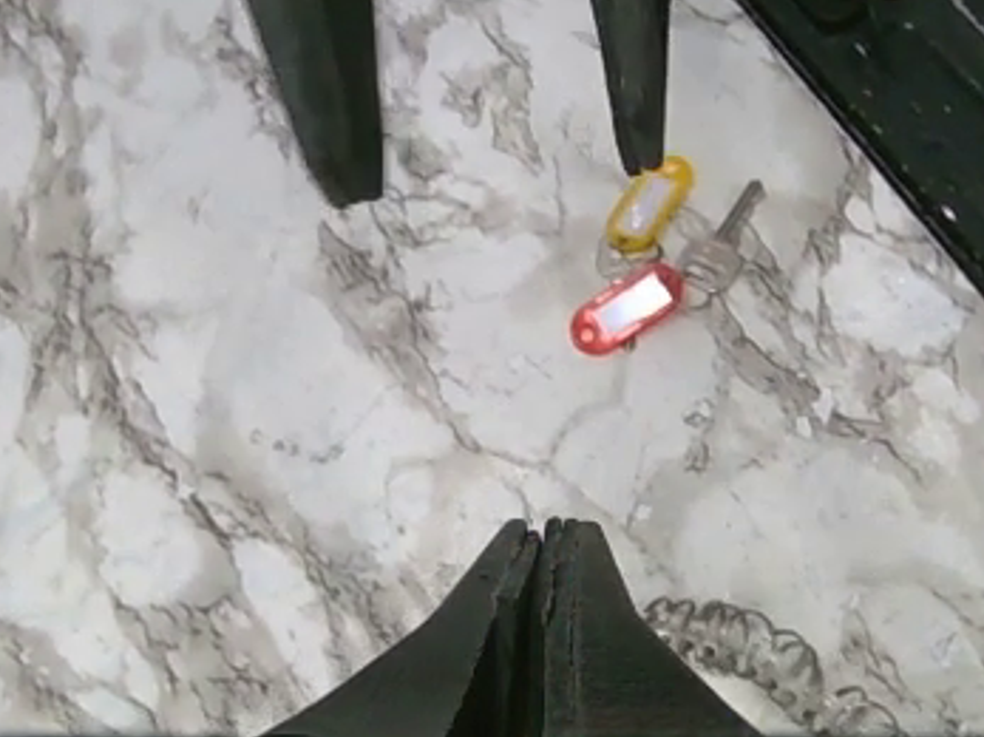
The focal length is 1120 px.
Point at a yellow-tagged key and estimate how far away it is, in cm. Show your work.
Location: (630, 216)
Edges: (618, 252), (678, 155)
Apparent span = √((678 − 618)² + (252 − 155)²) = 114 px
True span ≈ 4.9 cm
Depth = focal length × true span / apparent span = 1120 × 4.9 / 114 = 48.1 cm
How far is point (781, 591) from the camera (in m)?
0.394
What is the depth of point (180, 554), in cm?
45.0
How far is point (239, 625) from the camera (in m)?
0.433
